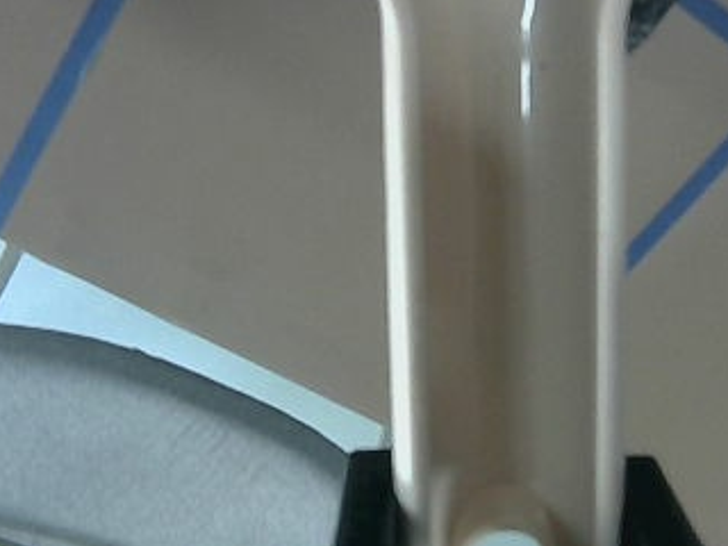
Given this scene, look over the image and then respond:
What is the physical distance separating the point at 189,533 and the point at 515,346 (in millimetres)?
913

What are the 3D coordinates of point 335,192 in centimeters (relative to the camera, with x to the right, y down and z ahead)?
(-1.2, -3.4, 44.4)

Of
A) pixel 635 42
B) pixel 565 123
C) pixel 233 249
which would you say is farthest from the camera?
pixel 233 249

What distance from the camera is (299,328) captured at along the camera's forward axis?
0.479 meters

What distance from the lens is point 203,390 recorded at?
958 mm

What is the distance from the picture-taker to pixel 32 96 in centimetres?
42.2

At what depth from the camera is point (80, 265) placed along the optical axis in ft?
1.508

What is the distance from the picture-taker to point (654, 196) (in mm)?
446

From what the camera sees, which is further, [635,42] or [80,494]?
[80,494]

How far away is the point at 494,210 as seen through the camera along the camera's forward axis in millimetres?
139

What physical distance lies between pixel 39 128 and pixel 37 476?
608 millimetres

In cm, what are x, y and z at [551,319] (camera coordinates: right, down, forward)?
(2.5, 0.6, 13.9)

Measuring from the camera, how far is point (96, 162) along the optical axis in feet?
1.430

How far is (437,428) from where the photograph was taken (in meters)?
0.143

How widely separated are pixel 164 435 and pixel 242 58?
60.3cm

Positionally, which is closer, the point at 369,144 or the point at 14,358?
the point at 369,144

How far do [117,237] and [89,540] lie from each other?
624 millimetres

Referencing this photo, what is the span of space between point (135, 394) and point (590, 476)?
2.714 feet

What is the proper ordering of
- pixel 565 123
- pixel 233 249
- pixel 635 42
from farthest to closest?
1. pixel 233 249
2. pixel 635 42
3. pixel 565 123

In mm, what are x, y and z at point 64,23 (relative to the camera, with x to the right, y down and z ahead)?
(-113, -94, 408)

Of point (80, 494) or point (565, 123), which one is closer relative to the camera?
point (565, 123)

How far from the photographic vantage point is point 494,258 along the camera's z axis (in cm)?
14.0

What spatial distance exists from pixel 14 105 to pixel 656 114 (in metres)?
0.257
